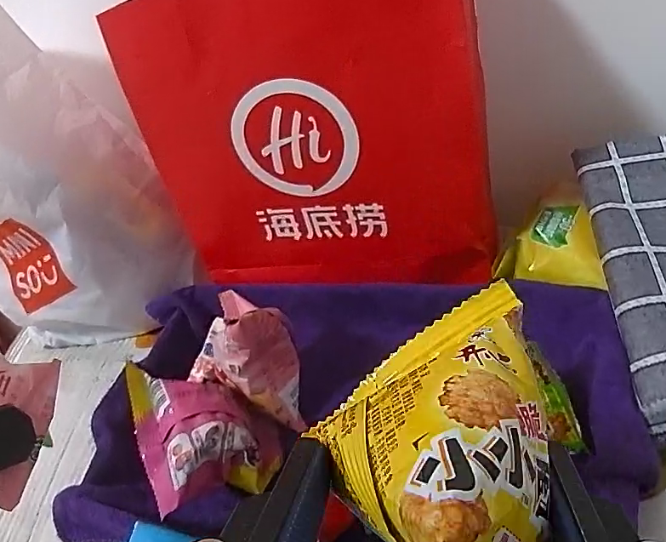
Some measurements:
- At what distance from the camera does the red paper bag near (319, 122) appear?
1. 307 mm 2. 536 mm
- 1.
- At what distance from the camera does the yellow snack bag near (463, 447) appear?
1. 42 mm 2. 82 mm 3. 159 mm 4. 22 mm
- 2.
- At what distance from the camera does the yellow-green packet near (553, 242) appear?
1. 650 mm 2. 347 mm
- 2.
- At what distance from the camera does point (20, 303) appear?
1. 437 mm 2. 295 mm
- 1.
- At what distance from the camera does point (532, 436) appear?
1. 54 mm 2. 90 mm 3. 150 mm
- 2.
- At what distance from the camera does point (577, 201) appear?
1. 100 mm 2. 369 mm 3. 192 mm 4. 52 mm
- 2.
